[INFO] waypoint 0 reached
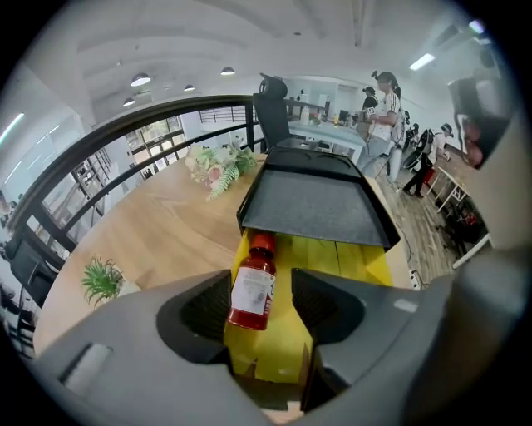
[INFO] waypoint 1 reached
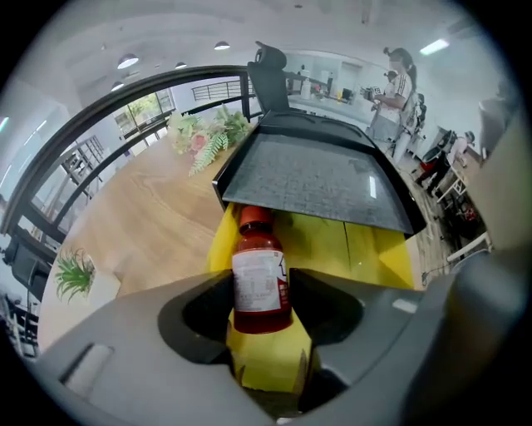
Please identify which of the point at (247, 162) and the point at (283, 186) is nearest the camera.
point at (283, 186)
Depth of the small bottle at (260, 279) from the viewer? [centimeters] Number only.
7.9
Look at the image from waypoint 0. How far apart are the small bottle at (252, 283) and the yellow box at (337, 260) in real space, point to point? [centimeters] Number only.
13.4
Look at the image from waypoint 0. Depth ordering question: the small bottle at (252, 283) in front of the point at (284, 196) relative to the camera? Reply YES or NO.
YES
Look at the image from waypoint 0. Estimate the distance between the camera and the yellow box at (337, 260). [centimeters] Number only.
16.6
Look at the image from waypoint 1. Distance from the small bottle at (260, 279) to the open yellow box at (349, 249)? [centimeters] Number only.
11.8
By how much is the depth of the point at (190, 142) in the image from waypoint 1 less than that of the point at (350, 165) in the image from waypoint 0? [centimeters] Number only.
3.3
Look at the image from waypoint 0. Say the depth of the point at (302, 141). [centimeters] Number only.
98.9
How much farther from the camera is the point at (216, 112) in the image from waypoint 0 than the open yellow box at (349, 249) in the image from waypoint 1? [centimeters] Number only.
540.4
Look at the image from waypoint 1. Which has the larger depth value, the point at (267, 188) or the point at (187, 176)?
point at (187, 176)
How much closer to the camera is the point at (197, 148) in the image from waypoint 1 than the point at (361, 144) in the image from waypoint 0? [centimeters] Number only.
59.6
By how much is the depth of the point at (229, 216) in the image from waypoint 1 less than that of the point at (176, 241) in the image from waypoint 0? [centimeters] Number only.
8.8
